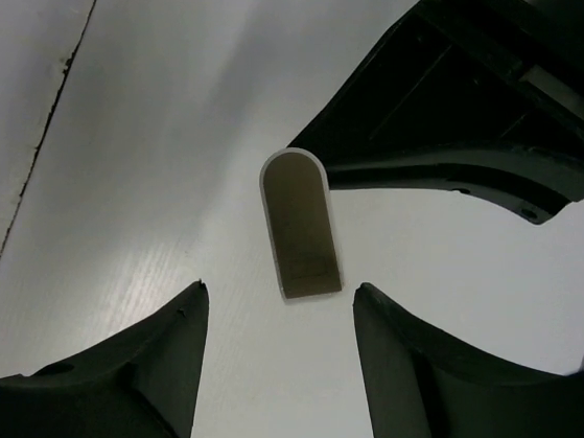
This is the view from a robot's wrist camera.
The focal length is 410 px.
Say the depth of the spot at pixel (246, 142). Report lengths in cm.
35.5 cm.
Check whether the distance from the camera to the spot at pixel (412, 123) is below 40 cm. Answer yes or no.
Yes.
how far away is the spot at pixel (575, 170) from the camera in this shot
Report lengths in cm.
14.4 cm.
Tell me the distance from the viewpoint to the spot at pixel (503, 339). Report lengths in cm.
50.0 cm.
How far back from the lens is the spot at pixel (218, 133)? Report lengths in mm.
345 mm.
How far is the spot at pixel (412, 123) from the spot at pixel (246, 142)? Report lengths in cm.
20.8 cm.
